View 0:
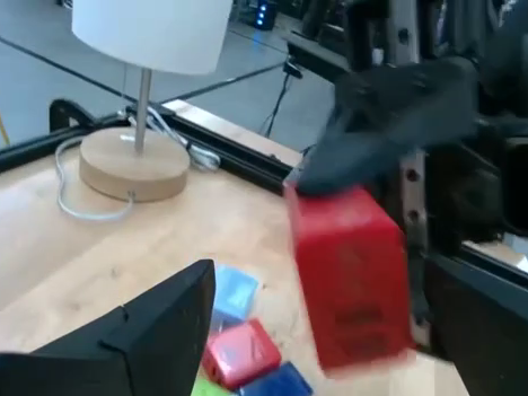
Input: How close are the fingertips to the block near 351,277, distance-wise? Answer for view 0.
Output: 1.6 cm.
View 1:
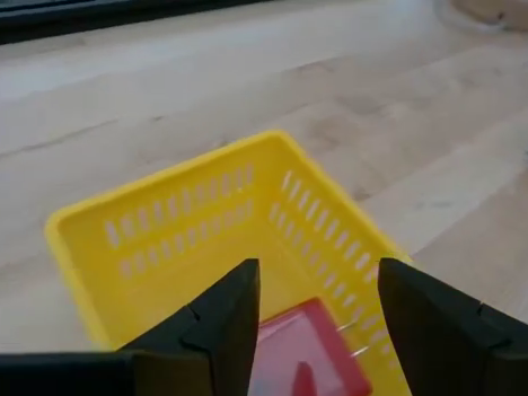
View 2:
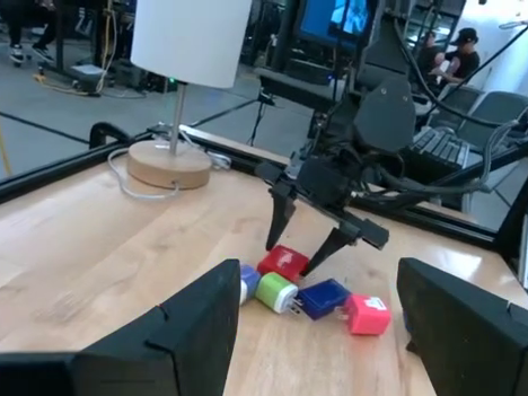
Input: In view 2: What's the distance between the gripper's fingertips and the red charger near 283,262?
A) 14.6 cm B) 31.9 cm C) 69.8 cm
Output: B)
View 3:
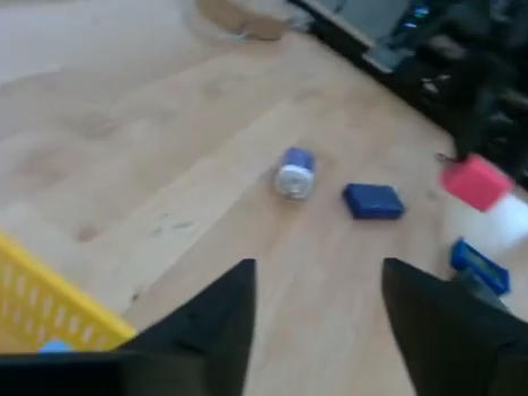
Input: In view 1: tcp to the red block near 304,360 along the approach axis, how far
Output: 1.8 cm.
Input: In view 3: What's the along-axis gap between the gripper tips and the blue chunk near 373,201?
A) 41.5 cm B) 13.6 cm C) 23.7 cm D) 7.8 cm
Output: C)
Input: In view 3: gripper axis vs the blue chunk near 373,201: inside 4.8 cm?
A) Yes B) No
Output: B)
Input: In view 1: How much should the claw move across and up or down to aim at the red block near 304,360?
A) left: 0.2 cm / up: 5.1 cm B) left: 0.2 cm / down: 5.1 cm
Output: B)
